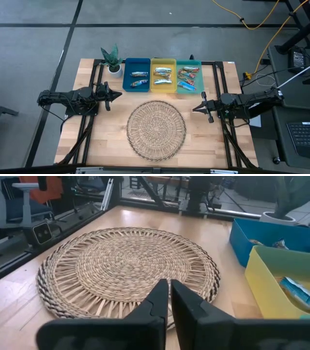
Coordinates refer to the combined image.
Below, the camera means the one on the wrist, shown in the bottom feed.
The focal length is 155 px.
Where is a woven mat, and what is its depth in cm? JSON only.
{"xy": [125, 268], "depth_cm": 33.7}
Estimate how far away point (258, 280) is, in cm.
29.1
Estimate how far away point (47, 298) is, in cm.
24.9
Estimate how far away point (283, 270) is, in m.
0.352
